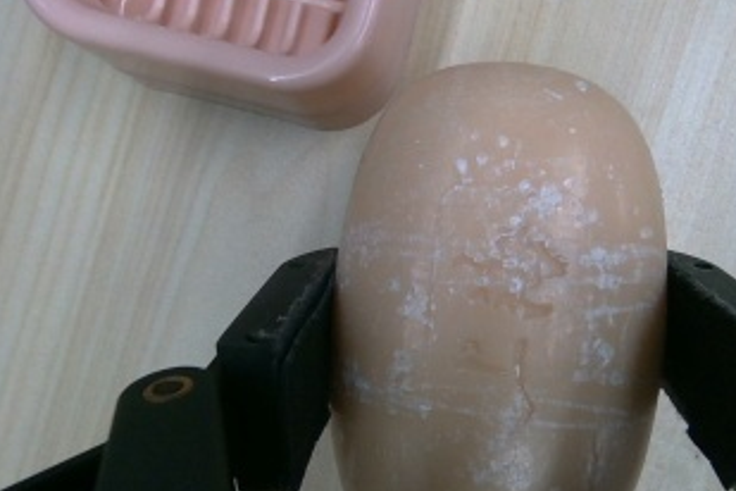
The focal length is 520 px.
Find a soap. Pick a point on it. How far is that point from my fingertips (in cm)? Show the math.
Where the fingertips would meet: at (492, 287), depth ≈ 11.4 cm
Soap: at (503, 289), depth ≈ 7.2 cm
Forward = object depth - fingertip depth = 7.2 - 11.4 = -4.2 cm
Right of the fingertips ≈ -0.2 cm
Down from the fingertips ≈ -0.2 cm
Straight-line distance = √(forward² + right² + down²) = √((-4.2)² + (-0.2)² + (-0.2)²) = 4.2 cm
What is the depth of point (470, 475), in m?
0.071
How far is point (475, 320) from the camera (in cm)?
7.2
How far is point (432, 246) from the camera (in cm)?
7.4
